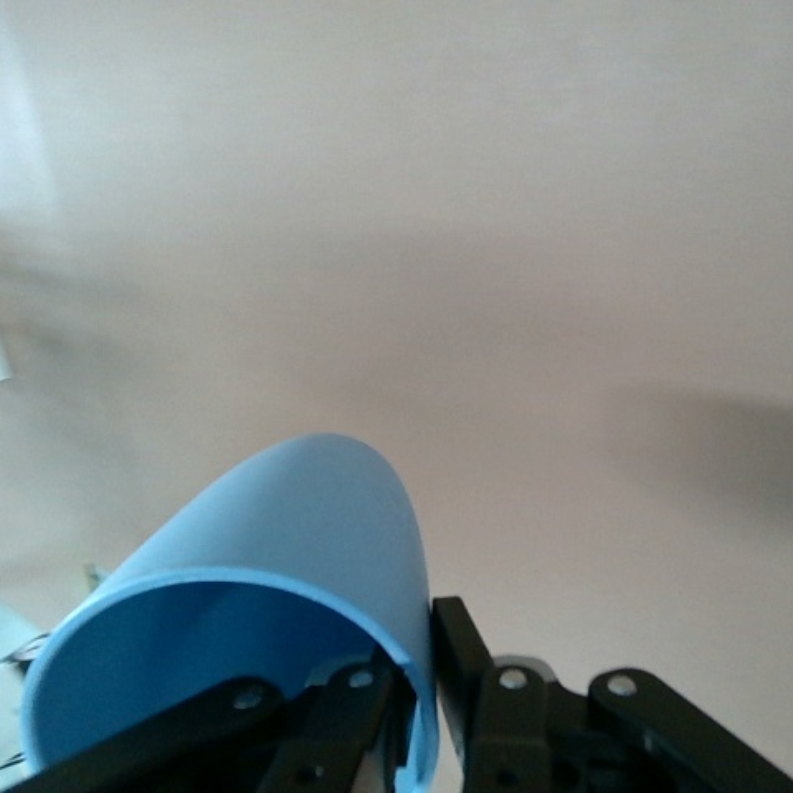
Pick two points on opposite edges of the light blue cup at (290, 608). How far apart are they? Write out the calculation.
Physical size ≈ 6.5 cm
Endpoints: (93, 595), (426, 617)
Apparent size = √((426 - 93)² + (617 - 595)²) = 334 px
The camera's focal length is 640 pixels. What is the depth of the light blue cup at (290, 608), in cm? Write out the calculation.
Distance from the camera = focal length · physical size / apparent size = 640 · 6.5 / 334 = 12.5 cm
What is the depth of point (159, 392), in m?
0.683
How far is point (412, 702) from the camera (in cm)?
13.3
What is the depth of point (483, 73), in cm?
37.2
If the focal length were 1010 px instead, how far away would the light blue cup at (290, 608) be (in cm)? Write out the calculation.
Distance from the camera = focal length · physical size / apparent size = 1010 · 6.5 / 334 = 19.7 cm
